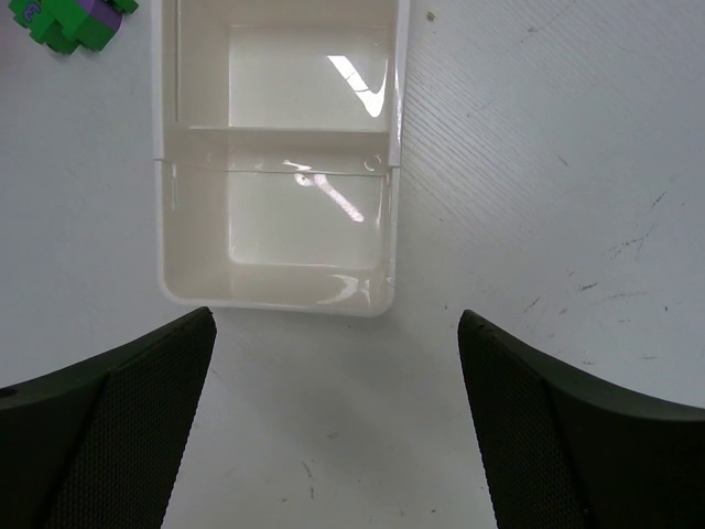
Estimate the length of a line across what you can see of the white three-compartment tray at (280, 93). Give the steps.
Physical size ≈ 14.2 cm
Edges: (155, 158), (400, 158)
Apparent size = 400 - 155 = 245 px
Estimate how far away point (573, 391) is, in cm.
8.0
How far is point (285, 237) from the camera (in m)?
0.344
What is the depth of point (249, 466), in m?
0.374
